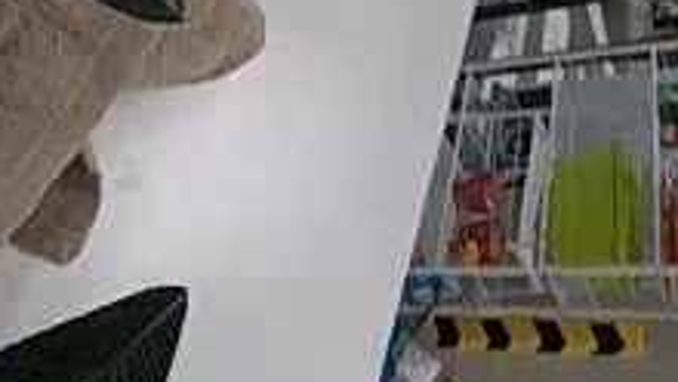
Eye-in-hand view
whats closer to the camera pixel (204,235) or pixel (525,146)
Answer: pixel (204,235)
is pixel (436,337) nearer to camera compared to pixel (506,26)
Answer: yes
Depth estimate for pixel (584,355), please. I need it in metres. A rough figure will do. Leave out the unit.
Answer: 2.2
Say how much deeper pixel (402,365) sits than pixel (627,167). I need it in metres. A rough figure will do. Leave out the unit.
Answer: 0.5
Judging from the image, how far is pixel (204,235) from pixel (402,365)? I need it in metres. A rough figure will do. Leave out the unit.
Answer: 1.9
